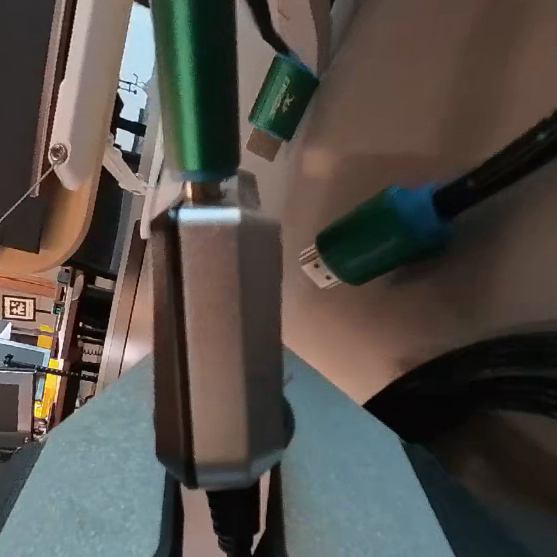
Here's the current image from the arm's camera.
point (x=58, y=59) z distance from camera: 333 millimeters
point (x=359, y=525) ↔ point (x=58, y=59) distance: 343 millimeters
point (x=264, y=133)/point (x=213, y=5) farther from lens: Point (x=264, y=133)
